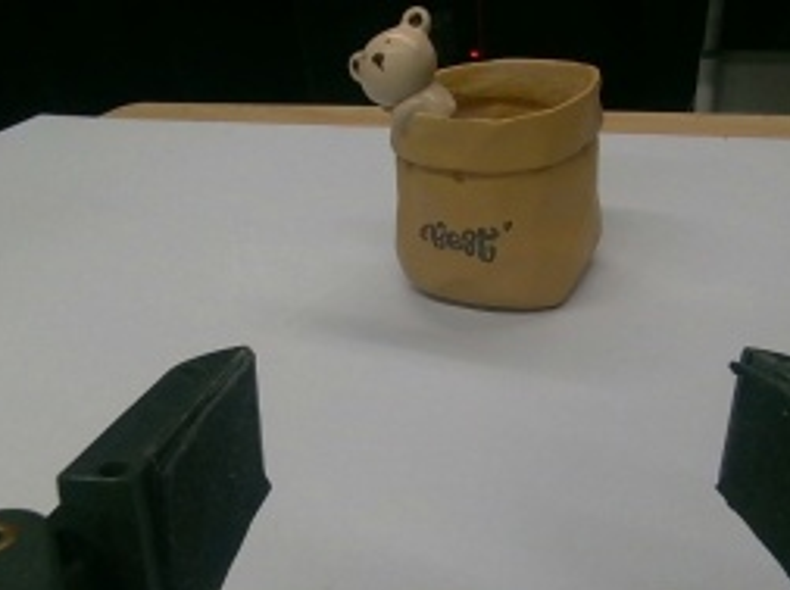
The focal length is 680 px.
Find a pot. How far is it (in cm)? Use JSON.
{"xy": [498, 195], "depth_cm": 23.5}
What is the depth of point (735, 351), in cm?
23.1
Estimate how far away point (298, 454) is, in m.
0.22
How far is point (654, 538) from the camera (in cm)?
17.8
